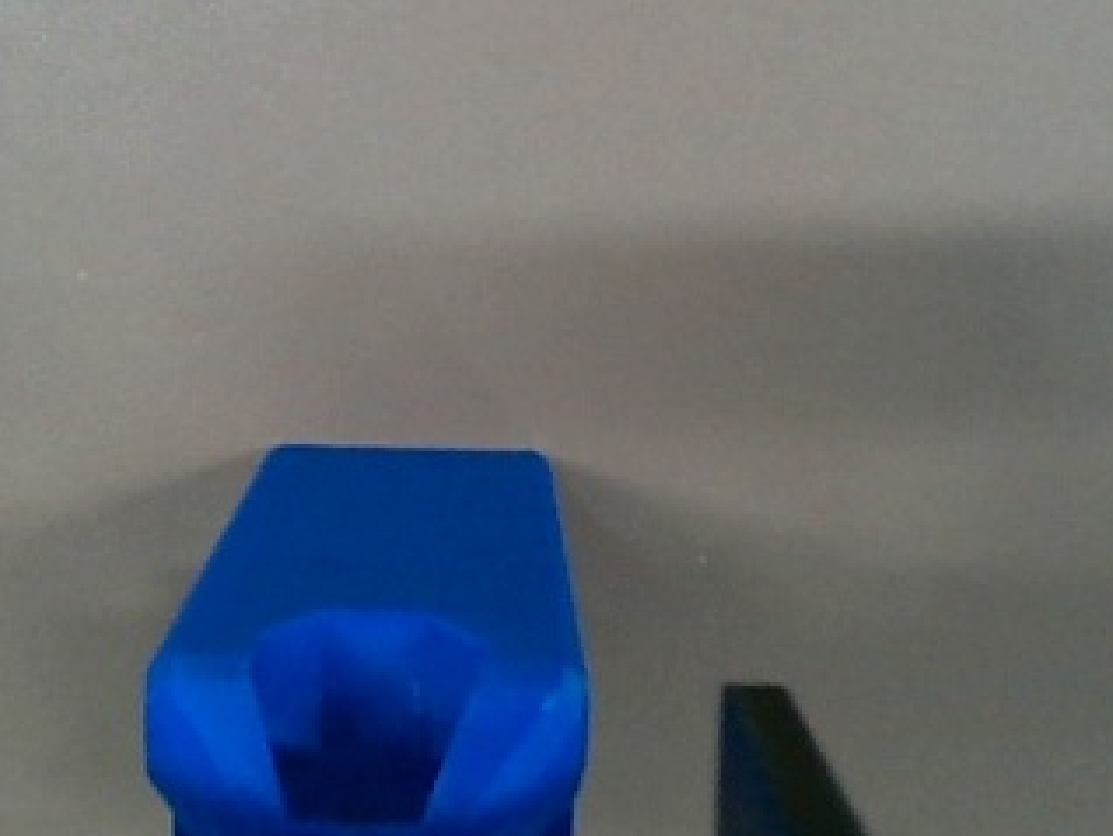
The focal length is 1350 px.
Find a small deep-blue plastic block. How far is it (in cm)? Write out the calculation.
Pixel: (369, 683)
Edges: (148, 753), (586, 753)
Size in pixels = 586 - 148 = 438 px
True size: about 4.5 cm
Distance = focal length * true size / size in pixels = 1350 * 4.5 / 438 = 13.9 cm
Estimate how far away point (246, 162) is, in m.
0.208
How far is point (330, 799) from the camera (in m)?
0.138
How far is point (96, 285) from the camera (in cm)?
21.1
